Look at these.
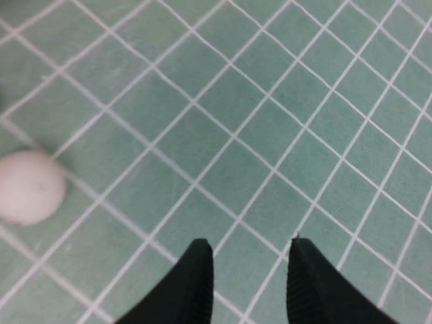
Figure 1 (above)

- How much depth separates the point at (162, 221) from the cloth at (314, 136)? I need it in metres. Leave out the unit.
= 0.056
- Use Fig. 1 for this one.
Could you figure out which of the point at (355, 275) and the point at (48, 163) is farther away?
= point at (355, 275)
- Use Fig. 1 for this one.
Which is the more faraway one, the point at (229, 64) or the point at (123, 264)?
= point at (229, 64)
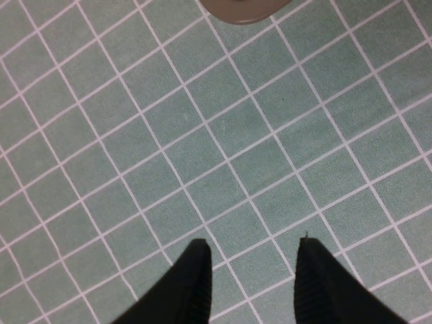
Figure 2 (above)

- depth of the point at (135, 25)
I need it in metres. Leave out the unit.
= 0.375
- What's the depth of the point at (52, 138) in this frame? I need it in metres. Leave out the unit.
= 0.402
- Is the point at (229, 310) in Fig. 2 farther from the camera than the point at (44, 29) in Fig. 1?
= yes
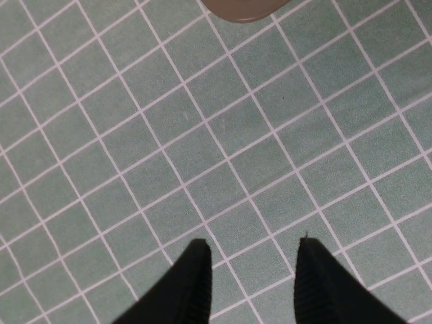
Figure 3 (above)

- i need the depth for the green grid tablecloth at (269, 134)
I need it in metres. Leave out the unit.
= 0.350
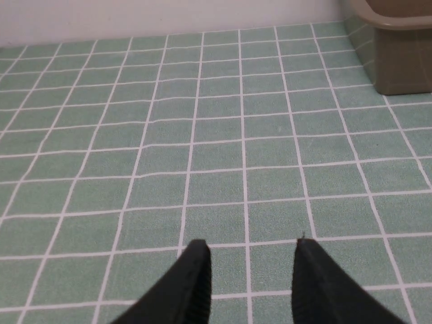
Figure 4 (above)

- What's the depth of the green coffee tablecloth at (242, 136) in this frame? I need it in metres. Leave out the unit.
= 0.379
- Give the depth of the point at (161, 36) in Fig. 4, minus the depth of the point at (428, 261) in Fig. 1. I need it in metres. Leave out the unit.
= 0.251
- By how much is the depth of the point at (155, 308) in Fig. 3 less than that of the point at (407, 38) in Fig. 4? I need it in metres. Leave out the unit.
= 0.261
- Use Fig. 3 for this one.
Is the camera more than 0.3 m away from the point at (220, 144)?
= yes
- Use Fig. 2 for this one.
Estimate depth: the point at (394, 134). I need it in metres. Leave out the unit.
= 0.325
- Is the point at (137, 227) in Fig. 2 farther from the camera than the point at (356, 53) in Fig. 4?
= no
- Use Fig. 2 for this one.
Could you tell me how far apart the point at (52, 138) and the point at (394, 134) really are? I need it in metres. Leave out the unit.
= 0.312
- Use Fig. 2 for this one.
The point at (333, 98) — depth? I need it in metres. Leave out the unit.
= 0.336
